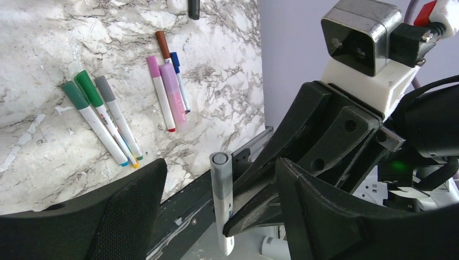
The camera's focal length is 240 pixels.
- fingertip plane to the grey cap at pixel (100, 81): 14.4 centimetres
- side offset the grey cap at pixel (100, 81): 14.7 centimetres to the left
